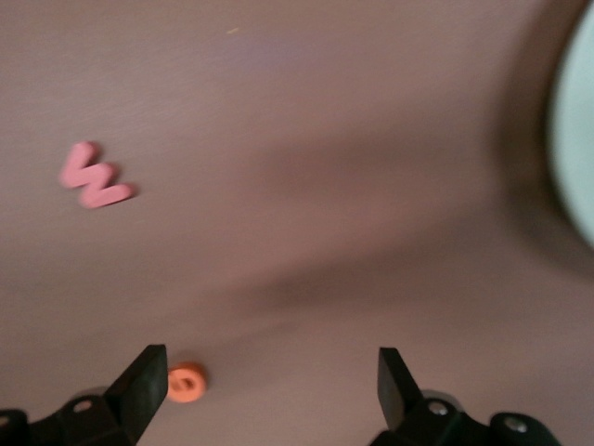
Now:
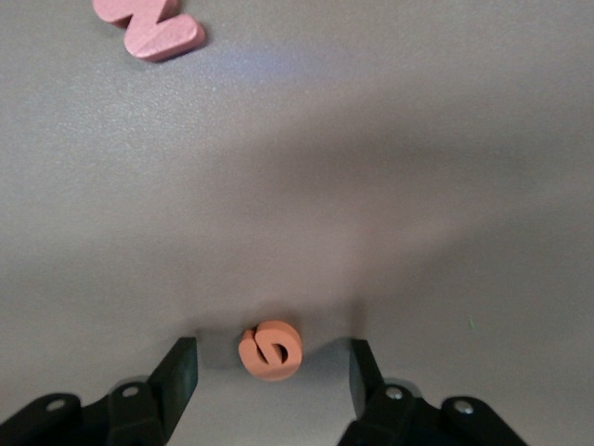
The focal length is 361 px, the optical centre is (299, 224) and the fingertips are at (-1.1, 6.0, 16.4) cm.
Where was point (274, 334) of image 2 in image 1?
[183, 371]
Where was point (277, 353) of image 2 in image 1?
[185, 385]
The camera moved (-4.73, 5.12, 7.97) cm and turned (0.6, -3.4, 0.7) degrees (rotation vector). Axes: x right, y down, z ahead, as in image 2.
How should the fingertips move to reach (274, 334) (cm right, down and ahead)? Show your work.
Match in image 1: (183, 371)
Lens distortion: small
Without the rotation = (183, 371) rotated by (-0.6, 3.4, -0.7) degrees = (208, 374)
Disparity in x = 208 - 274 = -66 px
Pixels from centre = 208 - 299 = -91 px
Depth = (focal length × move right - pixels from centre × move ahead) / disparity = (361 × (-4.73) - (-91) × 7.97) / (-66) = (-1707.53 - (-725.27)) / (-66) = -982.26 / (-66) = 14.9 cm
Right of the camera = (x - centre x) × depth / focal length = (274 - 299) × 14.9 / 361 = -1.0 cm
Down from the camera = (y - centre y) × depth / focal length = (334 - 224) × 14.9 / 361 = 4.5 cm
Offset = (right, down, depth) - fingertips = (-1.0, 4.5, 14.9) - (-1.1, 6.0, 16.4) = (0.1, -1.5, -1.5) cm
Would the fingertips close on that exact spot? maybe
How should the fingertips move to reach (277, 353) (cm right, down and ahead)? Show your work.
Match in image 1: (185, 385)
Lens distortion: small
Without the rotation = (185, 385) rotated by (-0.6, 3.4, -0.7) degrees = (210, 388)
Disparity in x = 210 - 277 = -67 px
Pixels from centre = 210 - 299 = -89 px
Depth = (focal length × move right - pixels from centre × move ahead) / disparity = (361 × (-4.73) - (-89) × 7.97) / (-67) = (-1707.53 - (-709.33)) / (-67) = -998.2 / (-67) = 14.9 cm
Right of the camera = (x - centre x) × depth / focal length = (277 - 299) × 14.9 / 361 = -0.9 cm
Down from the camera = (y - centre y) × depth / focal length = (353 - 224) × 14.9 / 361 = 5.3 cm
Offset = (right, down, depth) - fingertips = (-0.9, 5.3, 14.9) - (-1.1, 6.0, 16.4) = (0.2, -0.7, -1.5) cm
Would the fingertips close on that exact spot? yes
